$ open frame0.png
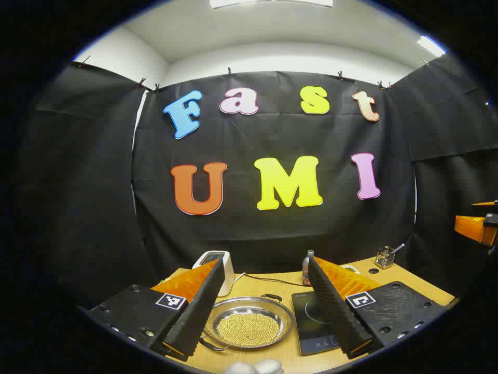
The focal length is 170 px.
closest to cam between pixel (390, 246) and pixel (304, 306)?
Pixel (304, 306)
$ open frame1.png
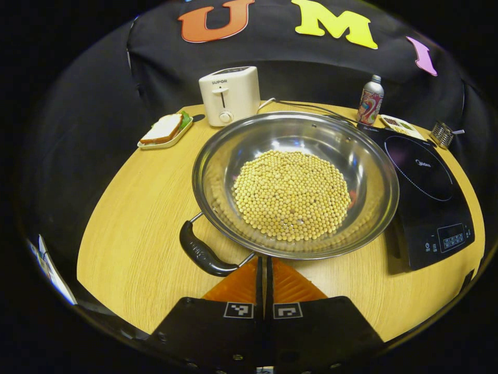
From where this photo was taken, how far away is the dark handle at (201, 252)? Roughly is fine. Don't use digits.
Six inches
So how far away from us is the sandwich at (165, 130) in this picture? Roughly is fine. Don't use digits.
Fourteen inches
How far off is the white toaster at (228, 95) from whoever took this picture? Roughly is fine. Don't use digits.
Twelve inches
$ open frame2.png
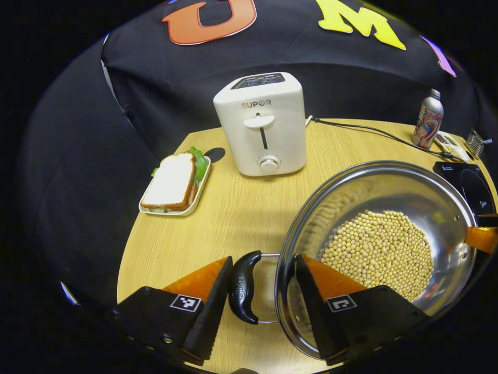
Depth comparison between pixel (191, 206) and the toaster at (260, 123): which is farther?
Pixel (191, 206)
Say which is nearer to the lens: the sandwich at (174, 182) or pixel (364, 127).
The sandwich at (174, 182)
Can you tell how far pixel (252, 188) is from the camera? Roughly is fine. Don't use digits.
Ten inches
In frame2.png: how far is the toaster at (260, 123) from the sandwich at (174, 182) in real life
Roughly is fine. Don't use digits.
Seven inches
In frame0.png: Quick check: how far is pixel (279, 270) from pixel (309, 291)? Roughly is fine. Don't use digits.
Thirteen inches
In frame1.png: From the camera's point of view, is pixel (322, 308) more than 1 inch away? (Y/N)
Y
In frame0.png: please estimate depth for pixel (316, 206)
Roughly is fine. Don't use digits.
Thirty inches
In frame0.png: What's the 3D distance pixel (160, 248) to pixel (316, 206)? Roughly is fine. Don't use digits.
Thirty-five inches
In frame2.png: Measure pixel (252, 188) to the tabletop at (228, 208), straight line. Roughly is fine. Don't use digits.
Two inches
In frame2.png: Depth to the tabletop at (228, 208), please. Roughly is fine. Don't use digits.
Ten inches
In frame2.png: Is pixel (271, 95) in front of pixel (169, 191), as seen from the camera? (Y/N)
Y
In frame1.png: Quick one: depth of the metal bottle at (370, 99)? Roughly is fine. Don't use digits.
Twelve inches
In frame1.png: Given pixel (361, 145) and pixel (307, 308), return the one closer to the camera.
Pixel (307, 308)
